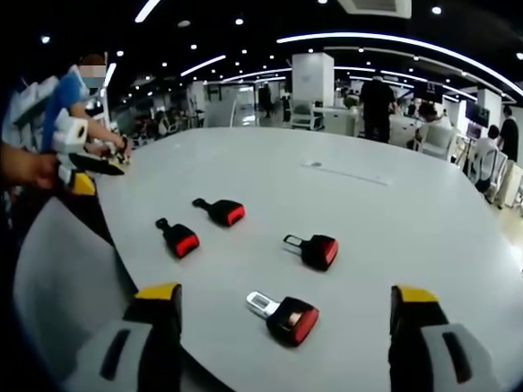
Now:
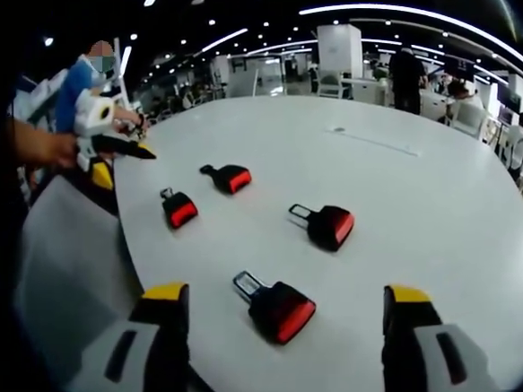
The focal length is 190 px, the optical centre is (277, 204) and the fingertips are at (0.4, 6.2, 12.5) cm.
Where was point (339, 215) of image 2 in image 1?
[327, 242]
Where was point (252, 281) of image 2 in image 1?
[263, 299]
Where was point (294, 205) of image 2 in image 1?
[288, 236]
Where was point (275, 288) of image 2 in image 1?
[285, 302]
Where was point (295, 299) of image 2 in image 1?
[303, 308]
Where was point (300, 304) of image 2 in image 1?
[308, 311]
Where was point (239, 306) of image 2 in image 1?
[254, 321]
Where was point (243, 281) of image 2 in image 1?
[255, 299]
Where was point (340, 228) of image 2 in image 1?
[328, 252]
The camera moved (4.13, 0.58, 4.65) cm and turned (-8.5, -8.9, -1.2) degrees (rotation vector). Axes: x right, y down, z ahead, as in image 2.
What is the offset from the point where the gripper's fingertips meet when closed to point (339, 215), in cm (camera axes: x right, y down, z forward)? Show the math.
Same point in image 1: (327, 242)
Lens distortion: small
Corrected for the turn = (327, 242) rotated by (8.5, 8.9, 1.2) degrees = (358, 216)
Parallax in x = 358 − 339 = 19 px
Pixels from centre = 358 − 277 = 81 px
Depth = (focal length × move right − pixels from centre × move ahead) ÷ parallax = (190 × 4.13 − 81 × 4.65) ÷ 19 = (784.7 − 376.65) ÷ 19 = 408.05 ÷ 19 = 21.5 cm
Right of the camera ≈ 7.3 cm
Down from the camera ≈ 1.3 cm
From the fingertips = (right, down, depth) − fingertips = (7.3, 1.3, 21.5) − (0.4, 6.2, 12.5) = (6.9, -4.9, 9.0) cm
Between the fingers? no
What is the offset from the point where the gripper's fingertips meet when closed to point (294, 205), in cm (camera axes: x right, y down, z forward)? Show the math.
Same point in image 1: (288, 236)
Lens distortion: small
Corrected for the turn = (288, 236) rotated by (8.5, 8.9, 1.2) degrees = (317, 208)
Parallax in x = 317 − 294 = 23 px
Pixels from centre = 317 − 277 = 40 px
Depth = (focal length × move right − pixels from centre × move ahead) ÷ parallax = (190 × 4.13 − 40 × 4.65) ÷ 23 = (784.7 − 186) ÷ 23 = 598.7 ÷ 23 = 26.0 cm
Right of the camera = (x − centre x) × depth ÷ focal length = (294 − 277) × 26.0 ÷ 190 = 2.3 cm
Down from the camera = (y − centre y) × depth ÷ focal length = (205 − 204) × 26.0 ÷ 190 = 0.1 cm
From the fingertips = (right, down, depth) − fingertips = (2.3, 0.1, 26.0) − (0.4, 6.2, 12.5) = (1.9, -6.1, 13.5) cm
Between the fingers? no
